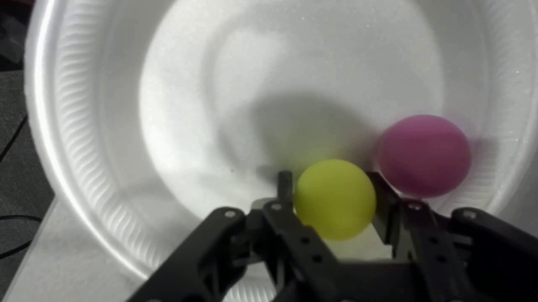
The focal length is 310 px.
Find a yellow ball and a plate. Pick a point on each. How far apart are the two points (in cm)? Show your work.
Yellow ball: pixel (335, 201), depth: about 14.6 cm
Plate: pixel (180, 126), depth: about 15.6 cm
Gap in the image plane: about 8.5 cm
Depth gap = 15.6 - 14.6 = 1.0 cm
Total distance = sqrt(gap in the image plane^2 + depth gap^2) = sqrt(8.5^2 + 1.0^2) = 8.6 cm
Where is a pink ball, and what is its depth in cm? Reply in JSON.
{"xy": [424, 156], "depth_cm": 14.8}
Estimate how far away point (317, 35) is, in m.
0.146
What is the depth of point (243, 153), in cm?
16.5
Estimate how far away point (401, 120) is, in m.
0.166
